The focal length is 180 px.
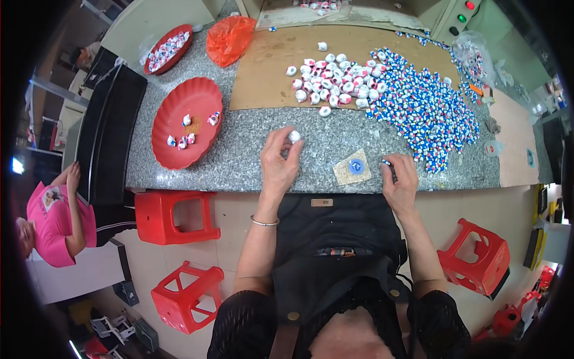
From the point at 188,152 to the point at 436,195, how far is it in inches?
51.96

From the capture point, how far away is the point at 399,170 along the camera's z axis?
301mm

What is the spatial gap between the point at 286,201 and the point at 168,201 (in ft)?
2.21

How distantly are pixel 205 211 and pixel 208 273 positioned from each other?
0.47 metres

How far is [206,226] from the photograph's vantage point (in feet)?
3.41

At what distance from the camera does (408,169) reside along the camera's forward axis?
298mm

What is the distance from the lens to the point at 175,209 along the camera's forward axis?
1.12m

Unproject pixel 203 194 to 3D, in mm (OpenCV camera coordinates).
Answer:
(-574, 106, 1046)

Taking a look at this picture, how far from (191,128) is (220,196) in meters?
0.84

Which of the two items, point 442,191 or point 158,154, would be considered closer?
point 158,154

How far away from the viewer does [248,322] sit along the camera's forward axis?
0.18m

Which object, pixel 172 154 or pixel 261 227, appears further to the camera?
pixel 172 154

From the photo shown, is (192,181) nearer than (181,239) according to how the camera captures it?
Yes

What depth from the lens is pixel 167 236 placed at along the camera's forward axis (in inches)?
28.79

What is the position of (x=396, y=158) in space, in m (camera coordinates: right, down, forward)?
(0.192, -0.038, 0.311)

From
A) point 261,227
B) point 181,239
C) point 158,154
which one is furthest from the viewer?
point 181,239

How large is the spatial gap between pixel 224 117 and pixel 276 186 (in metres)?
0.23

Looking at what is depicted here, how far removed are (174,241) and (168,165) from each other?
63.7 cm

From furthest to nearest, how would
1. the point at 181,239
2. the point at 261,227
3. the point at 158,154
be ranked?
the point at 181,239 → the point at 158,154 → the point at 261,227

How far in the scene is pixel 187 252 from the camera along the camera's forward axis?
1188 mm

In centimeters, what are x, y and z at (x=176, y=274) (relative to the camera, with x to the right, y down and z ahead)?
(-91.6, 74.0, 105.3)

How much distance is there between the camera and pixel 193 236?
36.90 inches

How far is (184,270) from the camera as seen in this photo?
3.434ft
